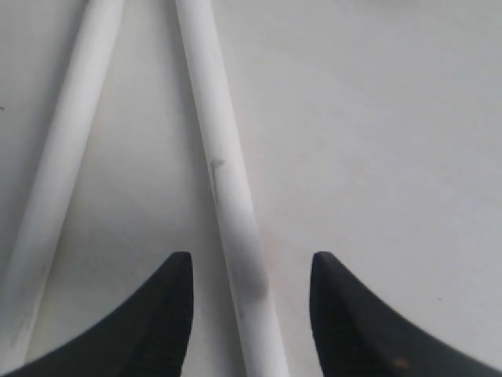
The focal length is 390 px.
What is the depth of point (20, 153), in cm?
15.9
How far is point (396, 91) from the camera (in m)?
0.156
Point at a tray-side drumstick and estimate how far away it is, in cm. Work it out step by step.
Pixel: (228, 196)
Opposite edges: (212, 192), (248, 185)
Size in the image = sqrt((248 - 212)^2 + (192 - 185)^2) = 37 px
Actual size ≈ 1.4 cm
Distance from the camera = focal length * actual size / size in the image = 390 * 1.4 / 37 = 14.8 cm
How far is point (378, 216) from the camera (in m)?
0.148
